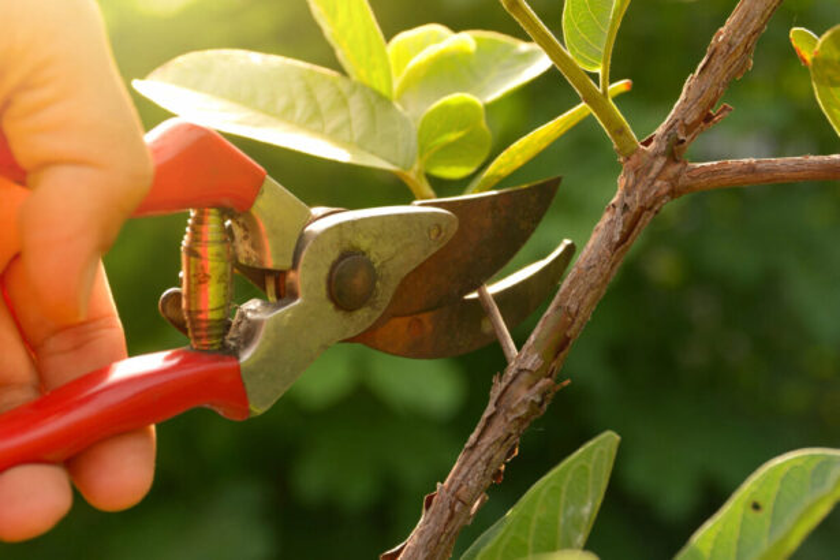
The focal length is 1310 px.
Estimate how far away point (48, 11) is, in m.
0.27
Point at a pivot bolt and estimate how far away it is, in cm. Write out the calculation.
Pixel: (351, 282)
Edge pixels: (346, 310), (358, 253)
Size in the image = √((358 - 346)² + (310 - 253)²) = 58 px
Real size ≈ 1.4 cm
Depth = focal length · real size / size in the image = 1310 · 1.4 / 58 = 31.6 cm
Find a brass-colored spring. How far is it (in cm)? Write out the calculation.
Pixel: (206, 279)
Edge pixels: (206, 209), (206, 348)
Size in the image = 348 - 209 = 139 px
Real size ≈ 3.2 cm
Depth = focal length · real size / size in the image = 1310 · 3.2 / 139 = 30.2 cm
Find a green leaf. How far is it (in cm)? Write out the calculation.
Pixel: (284, 105)
Edge pixels: (137, 81), (415, 141)
Size in the image = √((415 - 137)² + (141 - 81)²) = 284 px
Real size ≈ 6.8 cm
Depth = focal length · real size / size in the image = 1310 · 6.8 / 284 = 31.4 cm
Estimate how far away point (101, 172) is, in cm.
27.0
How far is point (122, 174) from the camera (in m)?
0.27
